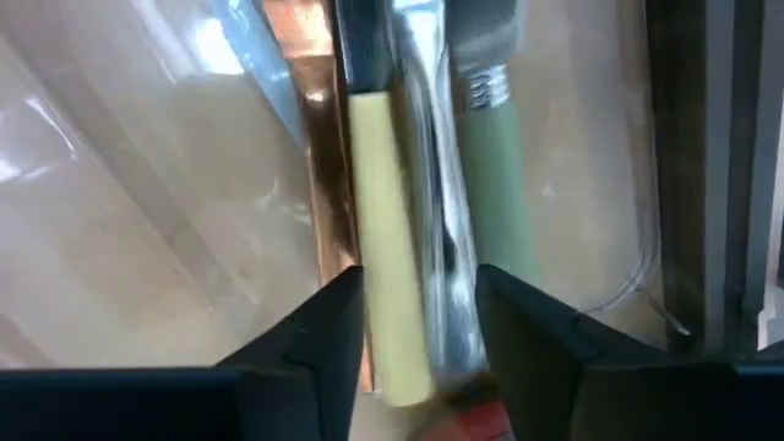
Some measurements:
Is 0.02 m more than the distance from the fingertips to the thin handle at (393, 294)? Yes
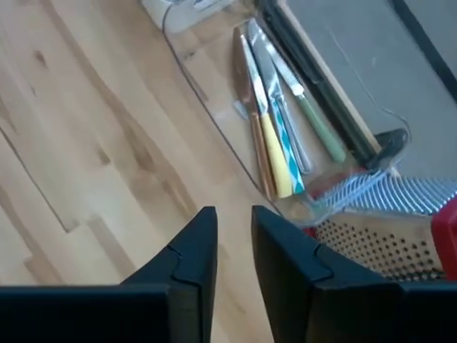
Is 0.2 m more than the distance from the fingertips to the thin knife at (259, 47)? No
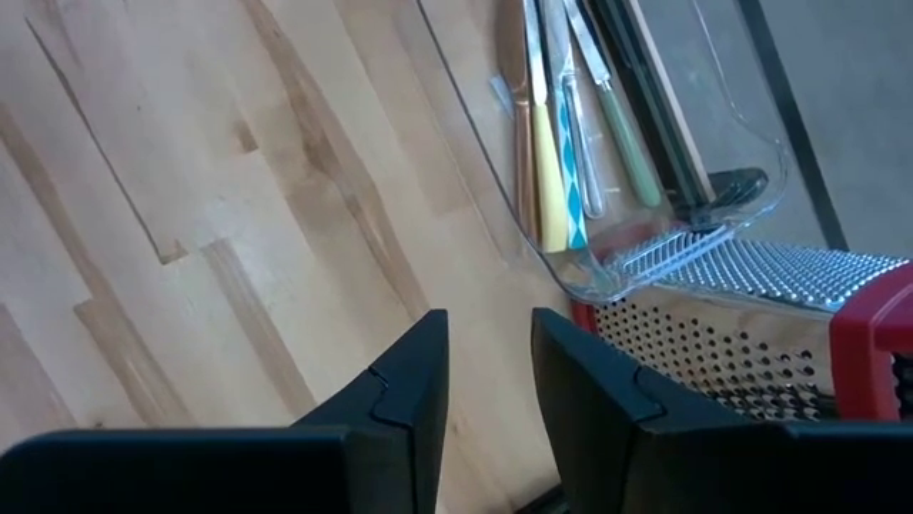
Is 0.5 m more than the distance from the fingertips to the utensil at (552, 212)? Yes
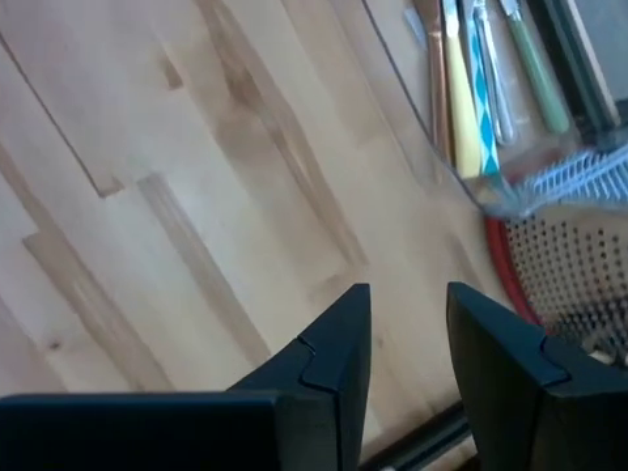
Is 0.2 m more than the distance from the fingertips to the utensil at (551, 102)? No
